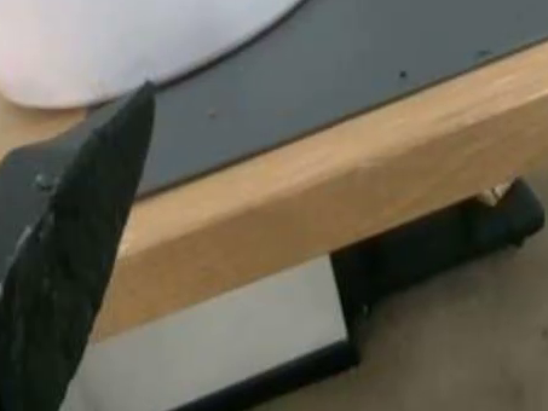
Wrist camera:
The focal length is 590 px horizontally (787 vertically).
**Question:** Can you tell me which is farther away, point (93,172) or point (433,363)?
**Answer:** point (433,363)

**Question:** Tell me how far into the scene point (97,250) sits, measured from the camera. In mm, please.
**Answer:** 107

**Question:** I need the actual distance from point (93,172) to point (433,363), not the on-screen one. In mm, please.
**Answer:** 1102

